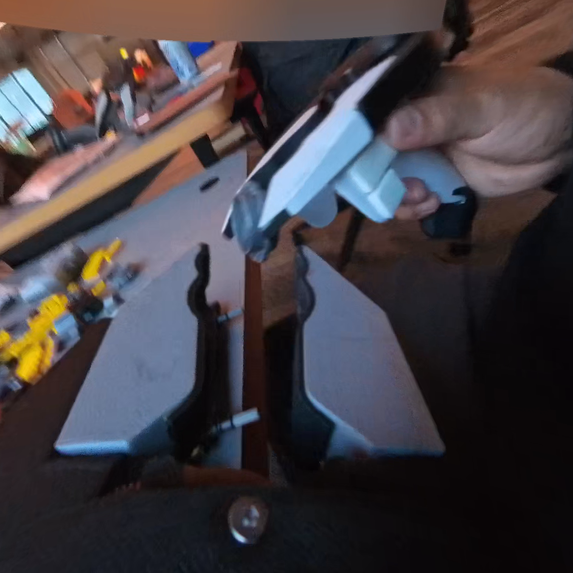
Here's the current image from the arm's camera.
The wheel at (249, 226) appears at a camera distance of 15.6 centimeters.
Measured in 3D, the distance from the point at (476, 325) to the wheel at (249, 226) is 20.2 centimeters.
Between the point at (534, 453) and the point at (476, 325), the one closer to the camera is the point at (534, 453).
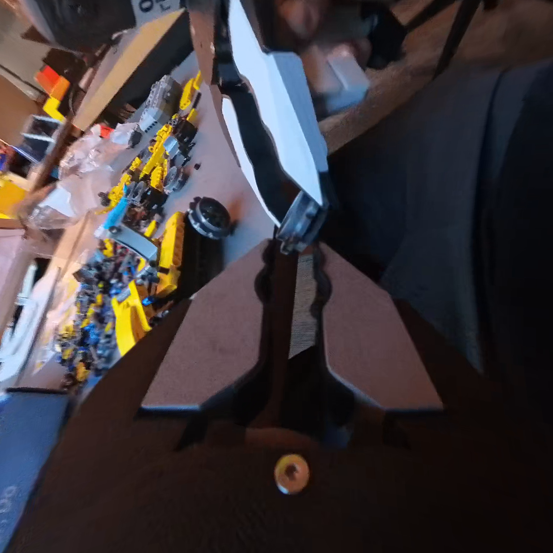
The hub at (299, 224) appears at a camera distance of 13.5 centimeters.
Measured in 3D, the distance from the blue box at (4, 468) to the point at (288, 385) is 29.9 centimeters.
Between the blue box at (4, 468) and the point at (78, 83), the one closer to the camera is the blue box at (4, 468).
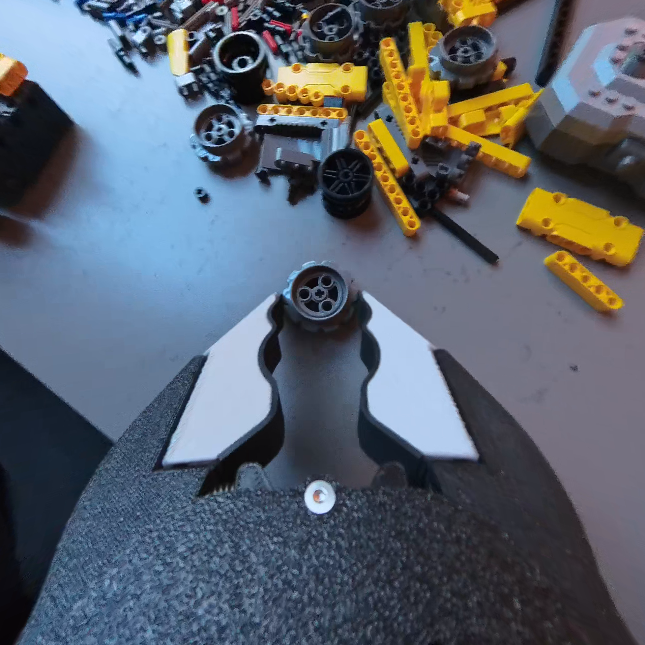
The grey block at (601, 114) appears at a camera distance of 12.8 centimeters.
Measured in 3D, the distance from the grey block at (601, 114) to the point at (611, 329) is 10.4 centimeters.
Between the point at (420, 456) and the point at (378, 293), the one closer to the camera is the point at (420, 456).
